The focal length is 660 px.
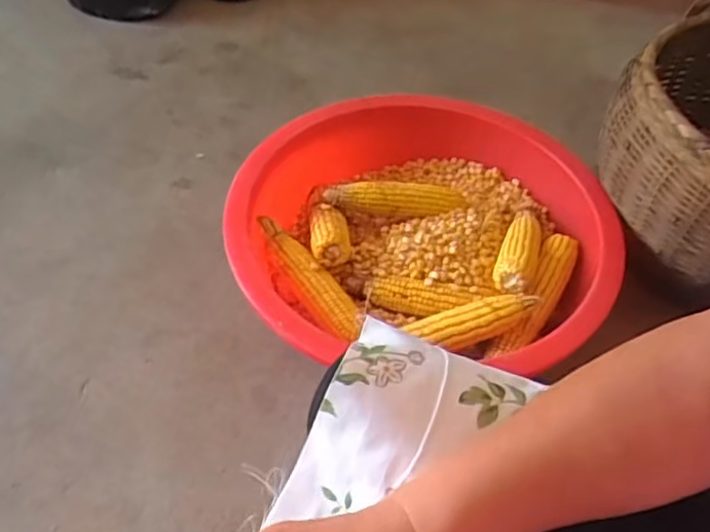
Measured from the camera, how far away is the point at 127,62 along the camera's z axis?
1.30 meters

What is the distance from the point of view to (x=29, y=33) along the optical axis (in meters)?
1.33

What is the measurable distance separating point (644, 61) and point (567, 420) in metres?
0.67

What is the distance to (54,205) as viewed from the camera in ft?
3.44

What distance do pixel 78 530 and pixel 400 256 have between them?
505 millimetres

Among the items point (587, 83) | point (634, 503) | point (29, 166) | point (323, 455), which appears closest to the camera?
point (634, 503)

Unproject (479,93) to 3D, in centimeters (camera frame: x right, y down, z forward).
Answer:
(26.3, -36.4, 139.0)

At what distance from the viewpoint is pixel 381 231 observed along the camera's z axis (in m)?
0.96

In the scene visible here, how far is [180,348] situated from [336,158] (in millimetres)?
390

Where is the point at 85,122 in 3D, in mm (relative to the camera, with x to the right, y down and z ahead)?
(-487, -259, 1187)

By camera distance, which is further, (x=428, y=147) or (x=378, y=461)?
(x=428, y=147)

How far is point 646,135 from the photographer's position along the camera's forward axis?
2.687 feet

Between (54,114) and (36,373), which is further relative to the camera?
(54,114)

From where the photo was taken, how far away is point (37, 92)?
123.4 cm

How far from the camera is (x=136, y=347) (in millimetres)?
886

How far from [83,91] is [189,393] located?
2.300 ft

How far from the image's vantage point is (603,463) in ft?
1.07

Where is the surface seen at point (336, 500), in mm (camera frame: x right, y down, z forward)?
(-11, 137, 384)

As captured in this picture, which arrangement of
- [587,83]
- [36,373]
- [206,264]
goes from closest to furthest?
[36,373] → [206,264] → [587,83]

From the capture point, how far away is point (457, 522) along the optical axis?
0.31 m

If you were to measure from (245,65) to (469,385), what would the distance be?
3.664 feet

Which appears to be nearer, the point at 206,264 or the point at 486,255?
the point at 486,255

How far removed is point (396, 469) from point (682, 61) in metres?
0.92
